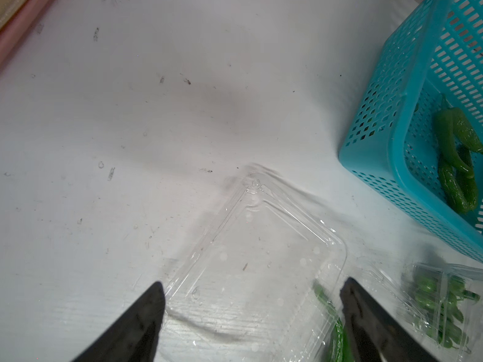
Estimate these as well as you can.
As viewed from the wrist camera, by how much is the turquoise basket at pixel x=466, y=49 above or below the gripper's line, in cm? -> 10.3 cm up
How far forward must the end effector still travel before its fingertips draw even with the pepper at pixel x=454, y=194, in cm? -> 19.7 cm
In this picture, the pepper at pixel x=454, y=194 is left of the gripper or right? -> right
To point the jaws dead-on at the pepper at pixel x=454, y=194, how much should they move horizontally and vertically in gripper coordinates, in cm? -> 30.4 cm right, 7.4 cm down
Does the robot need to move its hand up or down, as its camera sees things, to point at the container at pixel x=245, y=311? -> down
